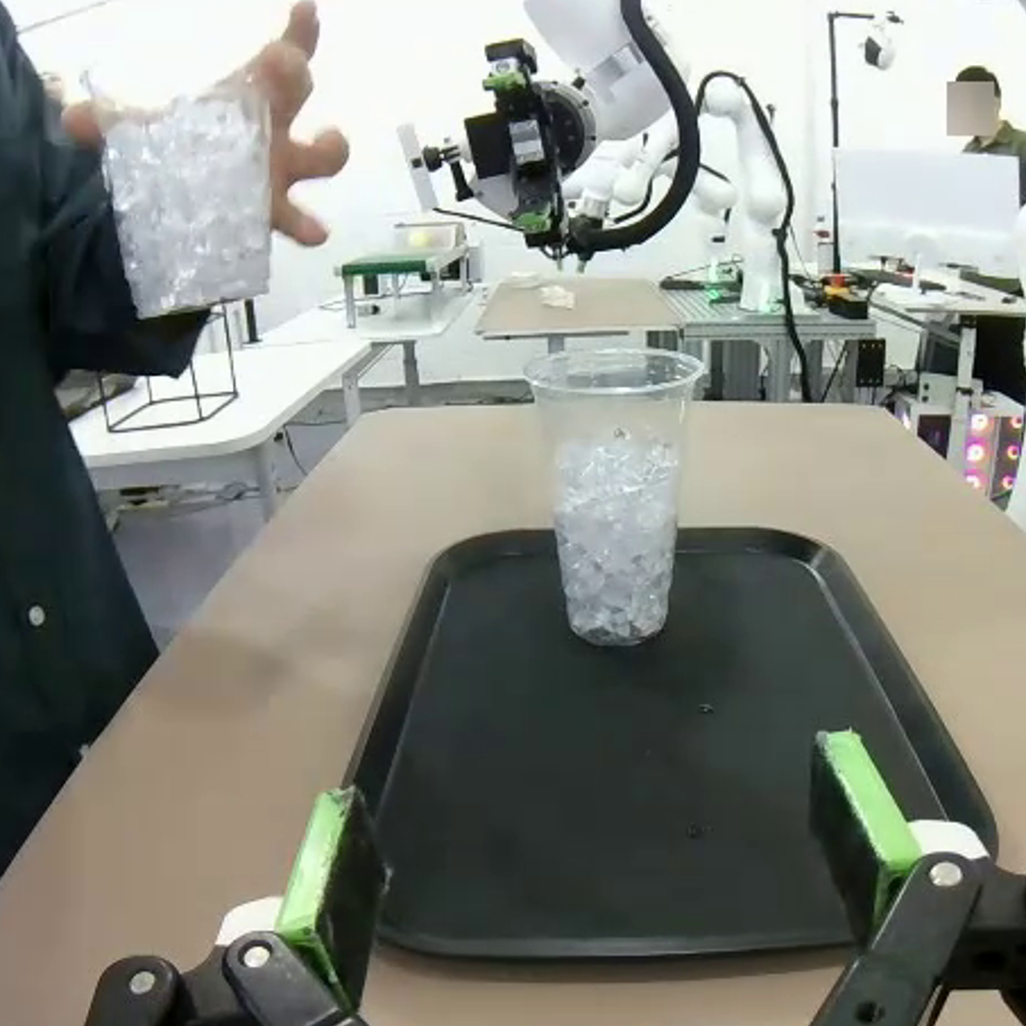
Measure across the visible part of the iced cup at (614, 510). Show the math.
Actual span: about 16.2 cm
Edge pixels: (614, 349), (614, 644)
Span in the image = 644 - 349 = 295 px
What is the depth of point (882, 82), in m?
3.054
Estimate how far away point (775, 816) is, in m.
0.318
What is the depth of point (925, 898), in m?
0.087
